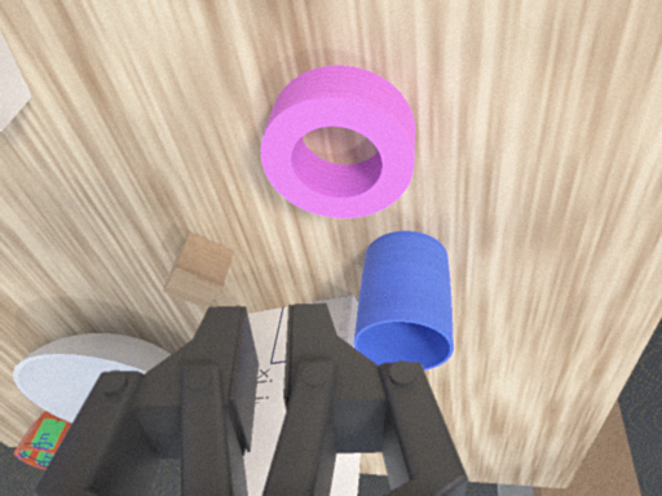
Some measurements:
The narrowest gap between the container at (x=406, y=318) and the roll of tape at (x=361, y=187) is 29mm.
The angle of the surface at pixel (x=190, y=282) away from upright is 88 degrees.
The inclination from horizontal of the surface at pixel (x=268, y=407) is 90 degrees.
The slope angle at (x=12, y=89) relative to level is 90 degrees.
